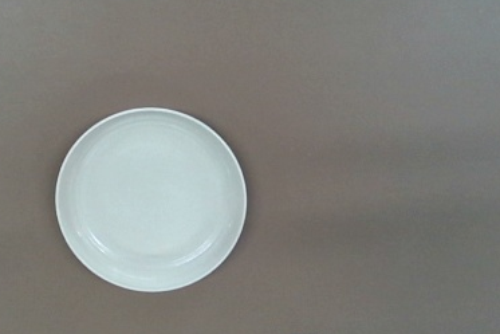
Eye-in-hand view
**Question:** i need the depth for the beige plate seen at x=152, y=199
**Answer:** 0.559 m.

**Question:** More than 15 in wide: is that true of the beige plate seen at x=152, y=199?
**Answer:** Nope.

